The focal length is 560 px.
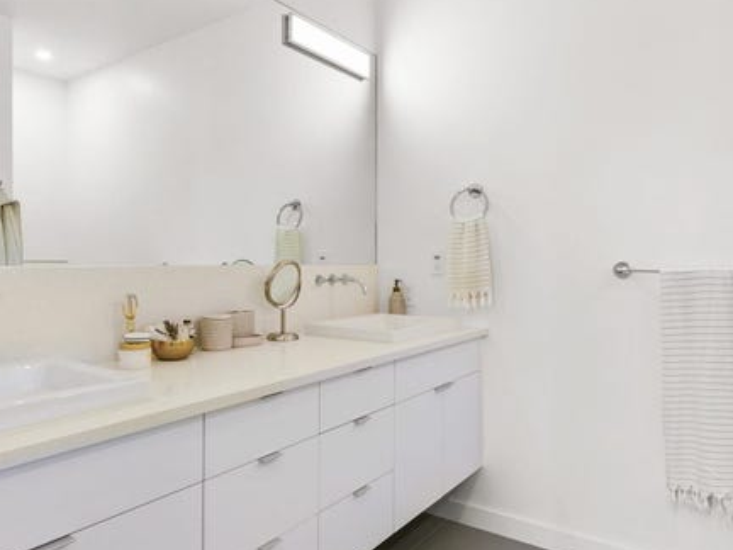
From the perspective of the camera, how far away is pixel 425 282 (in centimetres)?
264

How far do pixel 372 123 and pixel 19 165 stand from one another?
171cm

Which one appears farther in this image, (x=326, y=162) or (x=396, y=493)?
(x=326, y=162)

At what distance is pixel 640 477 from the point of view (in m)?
2.17

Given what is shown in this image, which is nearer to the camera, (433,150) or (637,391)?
(637,391)

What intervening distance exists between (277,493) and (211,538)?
0.22 meters

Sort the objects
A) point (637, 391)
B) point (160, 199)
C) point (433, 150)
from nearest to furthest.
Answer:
point (160, 199), point (637, 391), point (433, 150)

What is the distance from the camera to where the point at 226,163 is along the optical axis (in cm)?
205

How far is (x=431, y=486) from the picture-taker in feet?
6.92

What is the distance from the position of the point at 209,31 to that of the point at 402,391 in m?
1.43

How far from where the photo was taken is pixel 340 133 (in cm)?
259

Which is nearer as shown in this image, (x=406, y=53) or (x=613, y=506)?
(x=613, y=506)

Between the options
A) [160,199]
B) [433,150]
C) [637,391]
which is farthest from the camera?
[433,150]

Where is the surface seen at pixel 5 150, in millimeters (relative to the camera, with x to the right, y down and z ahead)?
(-924, -319, 1368)

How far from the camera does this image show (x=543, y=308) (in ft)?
7.69

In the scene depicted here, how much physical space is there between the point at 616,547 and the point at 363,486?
112 cm

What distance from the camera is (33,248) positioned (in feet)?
4.66

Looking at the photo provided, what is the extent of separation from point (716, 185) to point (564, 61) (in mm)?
730

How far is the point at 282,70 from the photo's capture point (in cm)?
230

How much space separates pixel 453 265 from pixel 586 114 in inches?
30.5

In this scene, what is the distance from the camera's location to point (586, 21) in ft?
7.38

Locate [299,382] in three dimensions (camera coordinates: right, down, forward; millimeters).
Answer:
(-178, 280, 1450)

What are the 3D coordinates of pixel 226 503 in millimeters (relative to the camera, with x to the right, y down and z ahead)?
(-322, 521, 1260)
